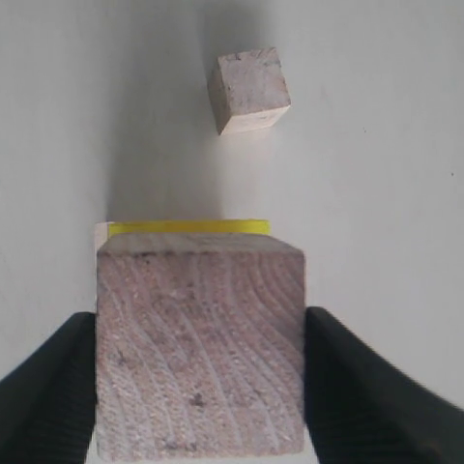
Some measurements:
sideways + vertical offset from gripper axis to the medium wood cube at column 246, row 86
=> 3.4 centimeters to the right; 4.5 centimeters up
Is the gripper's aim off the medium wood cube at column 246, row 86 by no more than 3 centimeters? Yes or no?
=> no
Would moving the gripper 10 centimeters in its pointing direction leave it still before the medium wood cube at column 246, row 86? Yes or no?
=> yes
